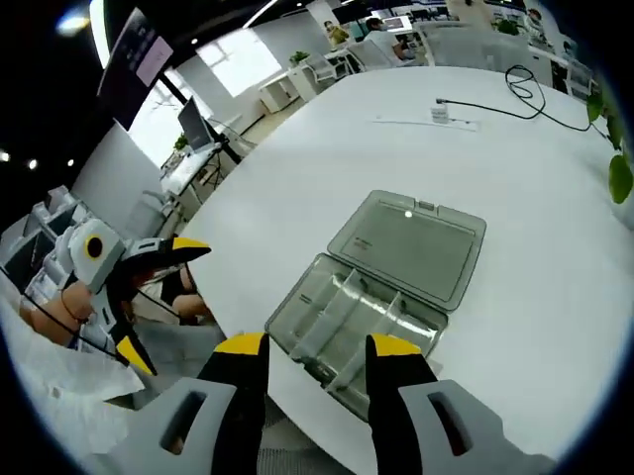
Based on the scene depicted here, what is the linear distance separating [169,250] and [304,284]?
16.7 centimetres

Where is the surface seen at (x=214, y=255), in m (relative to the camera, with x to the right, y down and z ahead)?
(-0.245, 0.034, 0.452)

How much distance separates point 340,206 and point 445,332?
0.817 feet

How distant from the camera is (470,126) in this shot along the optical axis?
30.3 centimetres

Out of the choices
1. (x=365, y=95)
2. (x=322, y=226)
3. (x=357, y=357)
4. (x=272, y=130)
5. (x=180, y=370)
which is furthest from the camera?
(x=272, y=130)

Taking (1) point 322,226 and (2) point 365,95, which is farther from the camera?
(2) point 365,95

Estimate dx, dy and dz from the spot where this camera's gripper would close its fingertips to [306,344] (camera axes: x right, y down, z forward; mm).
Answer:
(-16, 45, 71)

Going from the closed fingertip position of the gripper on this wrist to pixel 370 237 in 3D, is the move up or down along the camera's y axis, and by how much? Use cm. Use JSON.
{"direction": "up", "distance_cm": 6.6}

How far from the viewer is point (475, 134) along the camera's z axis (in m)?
0.286

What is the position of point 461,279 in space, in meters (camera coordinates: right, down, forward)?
(0.140, 0.037, 0.168)

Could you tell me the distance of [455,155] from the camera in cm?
28.6

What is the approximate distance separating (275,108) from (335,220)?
16.054 feet

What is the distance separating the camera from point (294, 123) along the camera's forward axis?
28.34 inches

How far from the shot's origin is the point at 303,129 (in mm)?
635

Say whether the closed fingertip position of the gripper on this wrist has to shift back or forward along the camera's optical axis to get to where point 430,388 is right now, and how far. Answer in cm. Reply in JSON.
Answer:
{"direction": "back", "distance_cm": 7.2}

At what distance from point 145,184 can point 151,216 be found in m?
1.534

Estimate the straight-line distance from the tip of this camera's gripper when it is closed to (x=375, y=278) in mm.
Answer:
99

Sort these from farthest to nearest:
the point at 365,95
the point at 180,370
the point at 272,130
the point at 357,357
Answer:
the point at 272,130, the point at 365,95, the point at 180,370, the point at 357,357

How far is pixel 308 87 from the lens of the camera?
3.029m

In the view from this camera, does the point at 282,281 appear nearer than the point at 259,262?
Yes

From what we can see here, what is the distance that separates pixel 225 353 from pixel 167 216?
9.686 feet

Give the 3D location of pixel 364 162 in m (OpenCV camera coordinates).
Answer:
(0.090, -0.154, 0.382)

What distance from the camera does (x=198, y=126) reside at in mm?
666

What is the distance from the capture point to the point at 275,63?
12.667ft

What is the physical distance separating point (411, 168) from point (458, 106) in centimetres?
29.1

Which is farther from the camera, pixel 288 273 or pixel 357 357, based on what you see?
pixel 288 273

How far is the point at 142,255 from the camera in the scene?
188mm
